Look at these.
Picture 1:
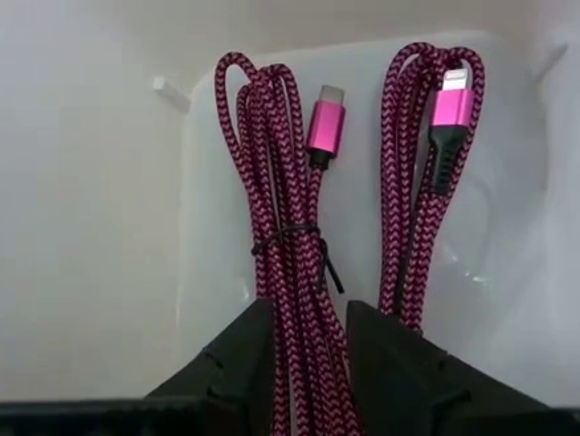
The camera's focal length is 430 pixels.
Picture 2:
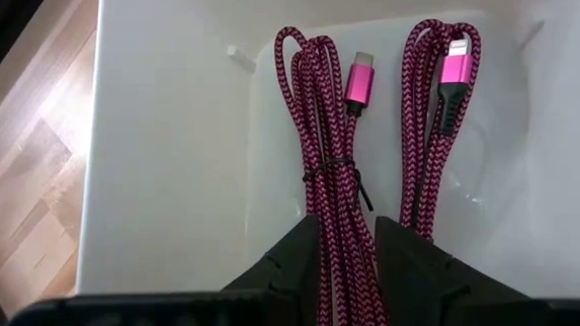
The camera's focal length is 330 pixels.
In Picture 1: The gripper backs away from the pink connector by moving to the left.
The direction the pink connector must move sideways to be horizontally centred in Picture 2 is left.
